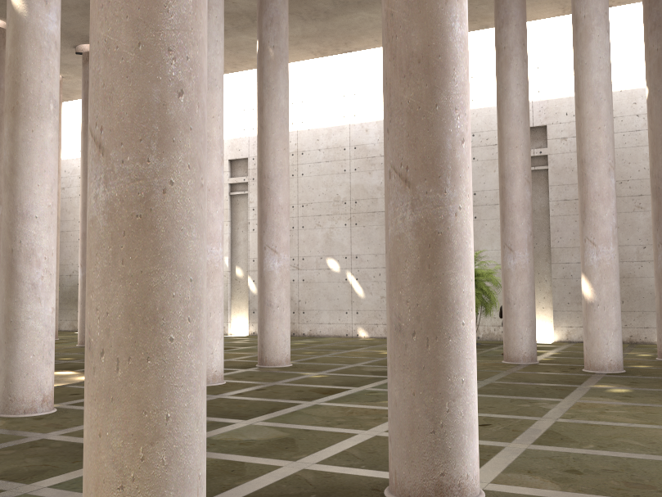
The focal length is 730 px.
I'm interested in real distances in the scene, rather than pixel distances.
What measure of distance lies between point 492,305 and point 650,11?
428 inches

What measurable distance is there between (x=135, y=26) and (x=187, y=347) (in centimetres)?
211

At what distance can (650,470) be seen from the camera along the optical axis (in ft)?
23.8

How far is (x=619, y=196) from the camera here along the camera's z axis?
2356 centimetres

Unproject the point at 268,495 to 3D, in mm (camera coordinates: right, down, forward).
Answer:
(-553, 2196, 6491)

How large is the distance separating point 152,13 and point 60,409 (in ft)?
27.5

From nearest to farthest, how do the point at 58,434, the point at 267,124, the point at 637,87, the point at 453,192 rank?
the point at 453,192, the point at 58,434, the point at 267,124, the point at 637,87

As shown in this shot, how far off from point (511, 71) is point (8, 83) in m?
11.8

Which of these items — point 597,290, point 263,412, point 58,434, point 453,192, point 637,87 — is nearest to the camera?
point 453,192

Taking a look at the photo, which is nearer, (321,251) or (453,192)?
(453,192)

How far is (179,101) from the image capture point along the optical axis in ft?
15.6

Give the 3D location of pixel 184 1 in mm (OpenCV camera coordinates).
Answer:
(-979, -1652, 4823)

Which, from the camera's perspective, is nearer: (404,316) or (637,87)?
(404,316)

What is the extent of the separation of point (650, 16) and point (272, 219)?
431 inches

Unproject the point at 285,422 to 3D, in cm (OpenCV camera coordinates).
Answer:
(-62, 240, 1004)

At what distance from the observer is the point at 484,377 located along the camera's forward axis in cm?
1500

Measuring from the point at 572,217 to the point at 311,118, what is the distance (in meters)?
10.9

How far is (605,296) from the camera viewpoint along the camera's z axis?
51.2 feet

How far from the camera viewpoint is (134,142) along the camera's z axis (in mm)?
4633

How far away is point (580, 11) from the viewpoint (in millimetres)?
16093

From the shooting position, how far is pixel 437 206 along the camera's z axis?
20.5ft

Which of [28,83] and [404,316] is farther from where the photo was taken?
[28,83]

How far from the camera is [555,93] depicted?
2464 cm
